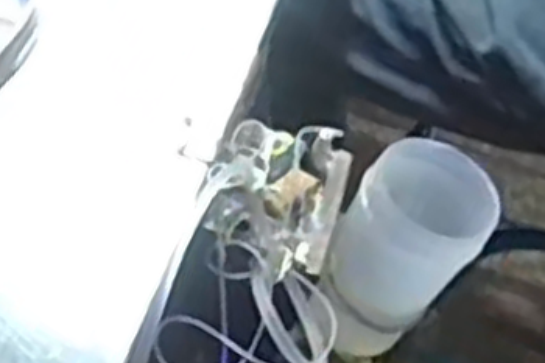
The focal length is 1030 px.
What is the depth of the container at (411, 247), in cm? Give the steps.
Opposite edges: (488, 174), (334, 347)
Physical size: about 13.6 cm
Apparent size = sqrt((488 - 334)^2 + (347 - 174)^2) = 232 px
Distance from the camera = focal length * physical size / apparent size = 1030 * 13.6 / 232 = 60.4 cm
